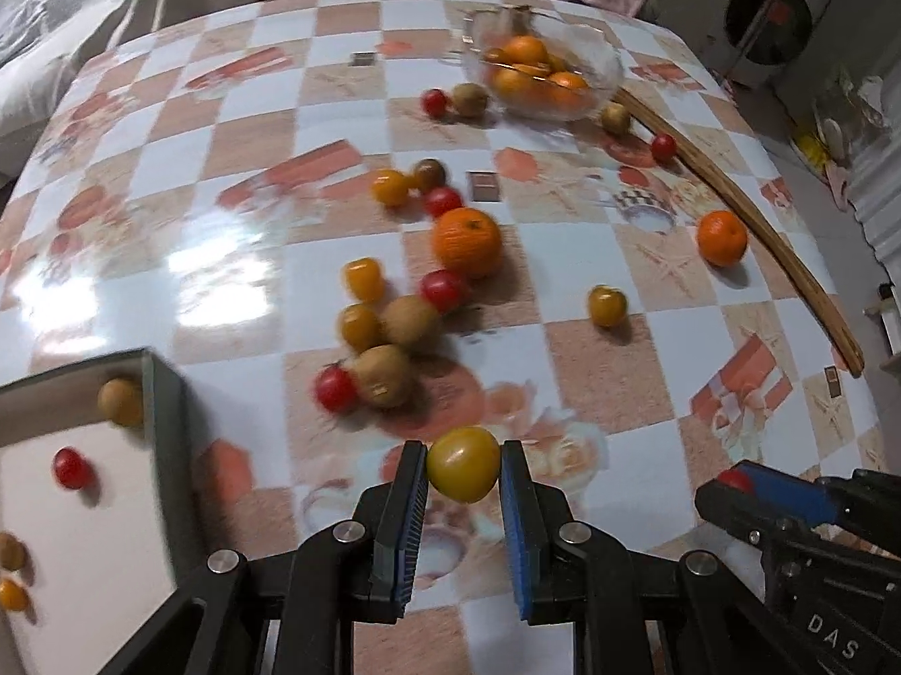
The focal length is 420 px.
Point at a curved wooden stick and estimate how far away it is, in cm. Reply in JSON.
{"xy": [763, 237], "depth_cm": 26.3}
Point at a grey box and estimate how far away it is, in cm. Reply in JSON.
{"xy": [164, 425], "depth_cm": 14.4}
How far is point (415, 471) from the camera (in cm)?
9.8
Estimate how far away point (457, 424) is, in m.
0.188
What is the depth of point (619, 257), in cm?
23.6
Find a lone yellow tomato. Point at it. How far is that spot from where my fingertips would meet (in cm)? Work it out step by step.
Where the fingertips would meet: pixel (462, 453), depth ≈ 13.1 cm
Lone yellow tomato: pixel (606, 304), depth ≈ 20.2 cm
Ahead = object depth − fingertip depth = 20.2 − 13.1 = 7.1 cm
Right of the fingertips ≈ 7.3 cm
Down from the fingertips ≈ -5.6 cm
Total distance = √(ahead² + right² + down²) = √(7.1² + 7.3² + (-5.6)²) = 11.6 cm
